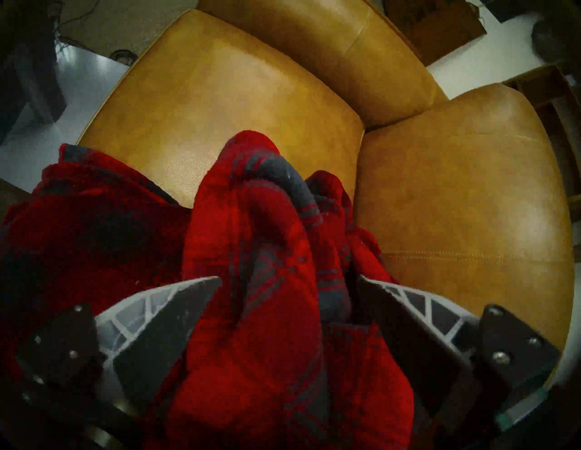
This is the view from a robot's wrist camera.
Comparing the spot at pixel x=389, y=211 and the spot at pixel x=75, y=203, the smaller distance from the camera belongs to the spot at pixel x=75, y=203.
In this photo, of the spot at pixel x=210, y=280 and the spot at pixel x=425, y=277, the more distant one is the spot at pixel x=425, y=277.
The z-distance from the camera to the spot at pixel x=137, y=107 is 307 mm.
